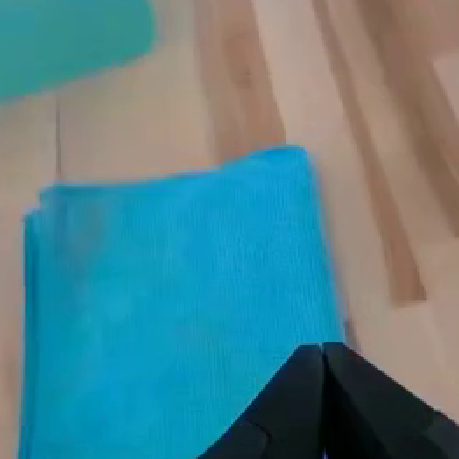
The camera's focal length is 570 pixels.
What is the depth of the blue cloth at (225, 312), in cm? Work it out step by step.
Real size ≈ 15.4 cm
Edges: (26, 347), (335, 294)
Apparent size = sqrt((335 - 26)^2 + (347 - 294)^2) = 314 px
Distance = focal length * real size / apparent size = 570 * 15.4 / 314 = 28.0 cm
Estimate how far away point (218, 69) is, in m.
0.35
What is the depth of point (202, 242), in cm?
28.9
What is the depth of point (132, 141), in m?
0.33
